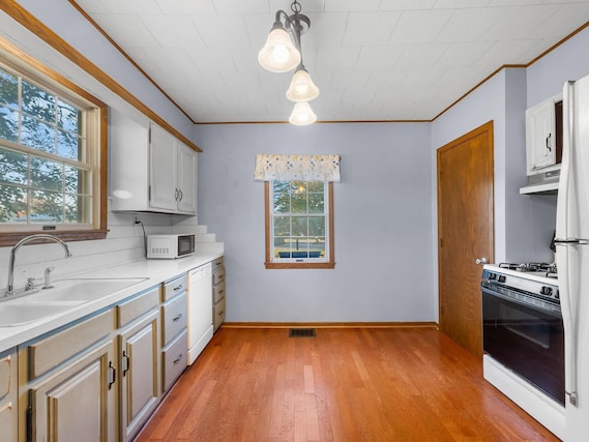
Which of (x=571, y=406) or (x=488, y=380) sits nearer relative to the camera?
(x=571, y=406)

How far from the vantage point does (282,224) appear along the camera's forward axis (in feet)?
12.6

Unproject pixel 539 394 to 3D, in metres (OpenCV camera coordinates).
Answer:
(1.54, 1.09, 1.83)

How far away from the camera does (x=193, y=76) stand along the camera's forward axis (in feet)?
8.59

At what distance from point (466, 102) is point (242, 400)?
11.0 feet

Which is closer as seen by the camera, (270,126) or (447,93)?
(447,93)

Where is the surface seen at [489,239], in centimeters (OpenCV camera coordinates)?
(172, 16, 259)

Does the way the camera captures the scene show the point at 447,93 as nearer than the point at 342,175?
Yes

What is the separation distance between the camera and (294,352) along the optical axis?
2.98 m

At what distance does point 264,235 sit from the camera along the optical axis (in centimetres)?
376

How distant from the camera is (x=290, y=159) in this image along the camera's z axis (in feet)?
12.1

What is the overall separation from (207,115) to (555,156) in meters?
3.30

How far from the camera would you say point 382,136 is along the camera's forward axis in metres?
3.72

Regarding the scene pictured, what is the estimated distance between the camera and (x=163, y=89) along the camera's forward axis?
9.49ft

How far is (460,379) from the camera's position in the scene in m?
2.42

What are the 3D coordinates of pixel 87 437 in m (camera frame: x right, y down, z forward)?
(-0.94, 0.98, 1.37)

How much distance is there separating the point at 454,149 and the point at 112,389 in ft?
11.5

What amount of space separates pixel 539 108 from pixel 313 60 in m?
1.69

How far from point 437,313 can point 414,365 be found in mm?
1169

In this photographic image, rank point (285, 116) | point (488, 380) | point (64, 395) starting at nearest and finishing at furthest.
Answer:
point (64, 395)
point (488, 380)
point (285, 116)

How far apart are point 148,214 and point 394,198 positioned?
285 cm

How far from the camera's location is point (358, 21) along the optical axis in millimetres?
1889

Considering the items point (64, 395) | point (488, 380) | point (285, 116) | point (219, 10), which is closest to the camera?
point (64, 395)
